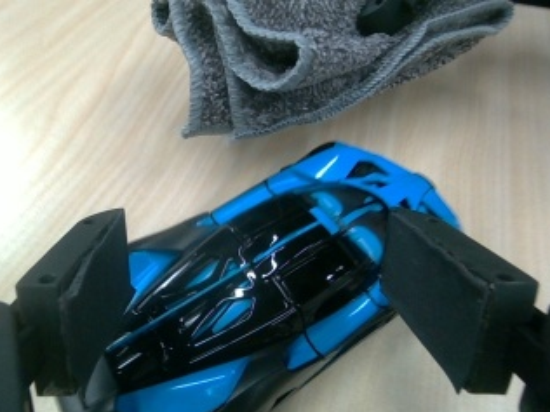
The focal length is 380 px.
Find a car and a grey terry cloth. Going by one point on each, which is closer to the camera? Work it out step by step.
Car: at (258, 299), depth ≈ 11.1 cm
Grey terry cloth: at (288, 65), depth ≈ 14.7 cm
Depths: 11.1 < 14.7
Closer to the camera: car
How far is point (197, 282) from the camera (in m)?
0.11
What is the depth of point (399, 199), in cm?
13.1
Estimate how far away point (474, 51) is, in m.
0.25
